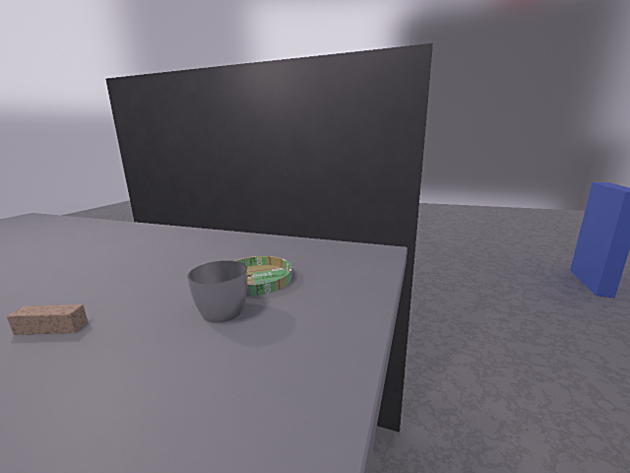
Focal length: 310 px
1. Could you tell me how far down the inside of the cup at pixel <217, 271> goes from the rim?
4.4 cm
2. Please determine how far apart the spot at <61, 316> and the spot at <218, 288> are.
15.9 cm
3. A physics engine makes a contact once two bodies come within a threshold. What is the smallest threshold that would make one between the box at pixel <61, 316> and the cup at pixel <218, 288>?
11.2 cm
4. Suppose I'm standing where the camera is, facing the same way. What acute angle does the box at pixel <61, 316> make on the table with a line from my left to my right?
1 deg
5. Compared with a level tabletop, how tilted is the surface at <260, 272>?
0 deg
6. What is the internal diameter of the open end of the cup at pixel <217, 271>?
5.8 cm
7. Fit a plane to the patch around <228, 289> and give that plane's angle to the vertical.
3 deg
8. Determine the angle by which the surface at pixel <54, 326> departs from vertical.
0 deg
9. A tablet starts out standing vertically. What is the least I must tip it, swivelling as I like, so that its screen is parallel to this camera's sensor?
18 deg
